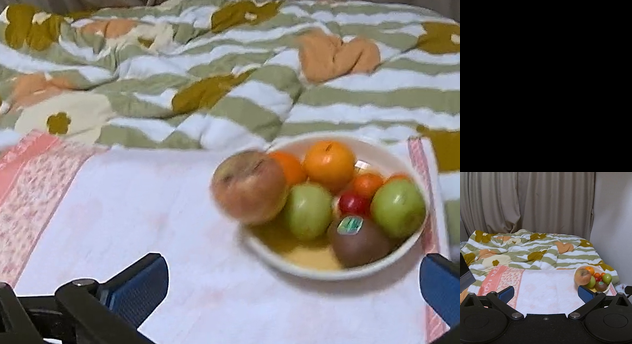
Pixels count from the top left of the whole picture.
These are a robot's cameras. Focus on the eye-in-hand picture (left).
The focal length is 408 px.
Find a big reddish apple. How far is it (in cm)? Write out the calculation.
Location: (250, 187)
Edge pixels: (223, 161), (276, 214)
Size in pixels = √((276 − 223)² + (214 − 161)²) = 75 px
True size ≈ 7.0 cm
Distance from the camera = focal length × true size ÷ size in pixels = 408 × 7.0 ÷ 75 = 38.1 cm
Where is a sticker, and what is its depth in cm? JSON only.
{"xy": [350, 224], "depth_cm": 37.2}
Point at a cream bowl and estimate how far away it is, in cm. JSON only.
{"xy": [377, 156], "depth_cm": 47.2}
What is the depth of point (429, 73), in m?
0.95
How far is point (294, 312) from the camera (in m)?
0.36
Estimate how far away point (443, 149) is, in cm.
64.5
